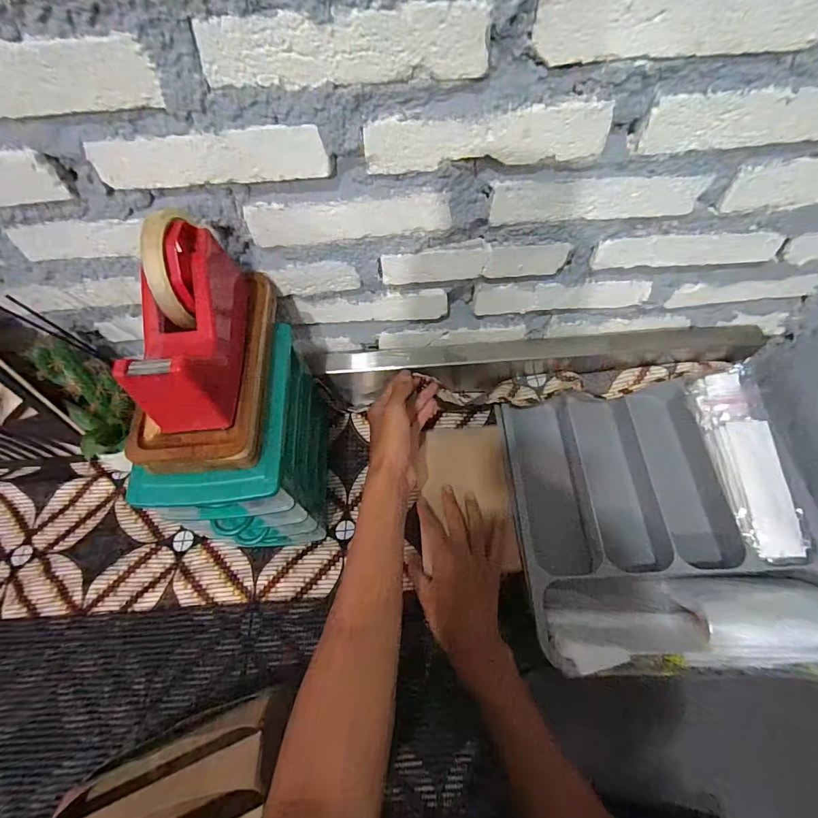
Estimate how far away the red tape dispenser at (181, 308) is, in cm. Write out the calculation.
Edges: (207, 228), (165, 433)
Actual span: about 17.1 cm
Span in pixels = sqrt((207 - 165)^2 + (433 - 228)^2) = 209 px
Focal length: about 430 px
Distance from the camera = focal length * actual span / span in pixels = 430 * 17.1 / 209 = 35.2 cm
